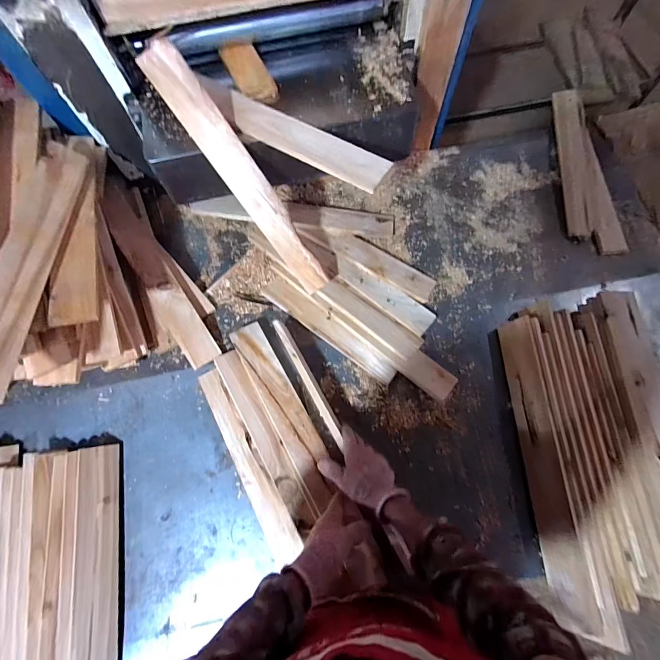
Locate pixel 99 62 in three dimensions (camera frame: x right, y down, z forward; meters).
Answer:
(-0.411, -0.476, 0.601)

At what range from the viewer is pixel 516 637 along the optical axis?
323 mm

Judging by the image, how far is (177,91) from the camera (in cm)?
56.9

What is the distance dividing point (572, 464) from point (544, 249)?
0.503m

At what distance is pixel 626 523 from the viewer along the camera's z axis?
0.567m

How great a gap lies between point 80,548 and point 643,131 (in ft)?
5.339

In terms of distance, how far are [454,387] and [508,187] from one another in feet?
1.859

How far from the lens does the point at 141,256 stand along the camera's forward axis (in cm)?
75.5

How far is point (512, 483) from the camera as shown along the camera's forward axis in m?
0.649

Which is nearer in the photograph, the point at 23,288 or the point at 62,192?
the point at 23,288

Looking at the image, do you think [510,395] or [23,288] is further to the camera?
[510,395]

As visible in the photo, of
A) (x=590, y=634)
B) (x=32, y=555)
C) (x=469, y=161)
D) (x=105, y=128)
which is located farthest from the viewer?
(x=469, y=161)

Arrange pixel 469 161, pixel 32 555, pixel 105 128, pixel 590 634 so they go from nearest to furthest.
pixel 590 634, pixel 32 555, pixel 105 128, pixel 469 161

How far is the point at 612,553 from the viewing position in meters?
0.555

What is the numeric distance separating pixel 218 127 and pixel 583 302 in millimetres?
841

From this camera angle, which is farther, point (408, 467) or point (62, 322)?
point (408, 467)

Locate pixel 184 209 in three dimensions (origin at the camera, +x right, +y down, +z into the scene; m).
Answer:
(-0.388, -0.323, 0.904)

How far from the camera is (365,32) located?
726mm

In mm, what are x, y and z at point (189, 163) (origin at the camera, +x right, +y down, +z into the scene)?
(-265, -314, 637)

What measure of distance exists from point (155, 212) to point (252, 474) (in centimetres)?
71.2

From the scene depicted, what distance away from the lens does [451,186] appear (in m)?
0.890

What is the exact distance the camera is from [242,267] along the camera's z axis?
0.822 metres

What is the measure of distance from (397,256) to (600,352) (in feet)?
1.533
